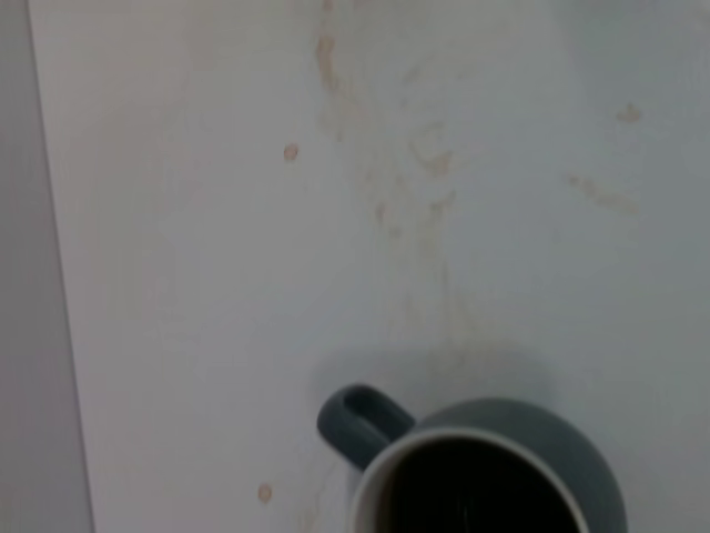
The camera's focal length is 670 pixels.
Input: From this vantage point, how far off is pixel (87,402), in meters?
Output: The camera is 0.399 m from pixel (87,402).
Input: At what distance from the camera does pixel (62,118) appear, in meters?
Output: 0.437 m, roughly.
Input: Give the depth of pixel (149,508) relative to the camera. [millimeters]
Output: Pixel (149,508) sits about 372 mm away.
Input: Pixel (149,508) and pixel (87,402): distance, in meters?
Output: My estimate is 0.073 m.
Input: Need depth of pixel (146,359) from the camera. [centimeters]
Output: Close to 38.6 cm.
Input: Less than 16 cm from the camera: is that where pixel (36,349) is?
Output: No
